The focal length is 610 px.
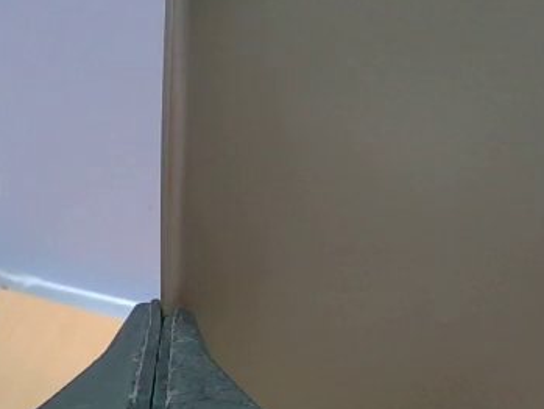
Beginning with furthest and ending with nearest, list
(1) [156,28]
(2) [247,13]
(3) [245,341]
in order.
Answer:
(1) [156,28] > (3) [245,341] > (2) [247,13]

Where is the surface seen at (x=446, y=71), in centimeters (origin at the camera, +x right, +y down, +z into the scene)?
(3.8, -2.9, 14.3)

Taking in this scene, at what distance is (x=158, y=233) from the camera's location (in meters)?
0.634

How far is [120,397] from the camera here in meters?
0.085

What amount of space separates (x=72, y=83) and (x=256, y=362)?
18.21 inches

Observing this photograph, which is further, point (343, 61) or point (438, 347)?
point (438, 347)

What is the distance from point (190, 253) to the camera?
137 mm

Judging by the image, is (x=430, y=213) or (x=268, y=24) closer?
(x=268, y=24)

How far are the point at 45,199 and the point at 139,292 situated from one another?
150mm

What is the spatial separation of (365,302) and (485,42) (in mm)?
65

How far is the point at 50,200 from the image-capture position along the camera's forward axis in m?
0.622

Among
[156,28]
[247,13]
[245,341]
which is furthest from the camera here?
[156,28]

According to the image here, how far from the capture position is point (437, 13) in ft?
0.453

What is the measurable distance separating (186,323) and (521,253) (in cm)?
9.1

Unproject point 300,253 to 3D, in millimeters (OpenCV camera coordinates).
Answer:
(6, 12, 145)

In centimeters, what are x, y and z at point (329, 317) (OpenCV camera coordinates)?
(1.4, 2.8, 15.3)

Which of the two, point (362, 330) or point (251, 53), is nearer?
point (251, 53)

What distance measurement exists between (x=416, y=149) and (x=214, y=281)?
0.056 meters

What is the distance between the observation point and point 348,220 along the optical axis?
0.483 feet

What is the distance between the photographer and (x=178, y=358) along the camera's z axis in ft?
0.339

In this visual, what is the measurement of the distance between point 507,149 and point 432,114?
2.2cm

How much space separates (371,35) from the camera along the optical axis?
0.445 feet

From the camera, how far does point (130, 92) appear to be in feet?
1.809
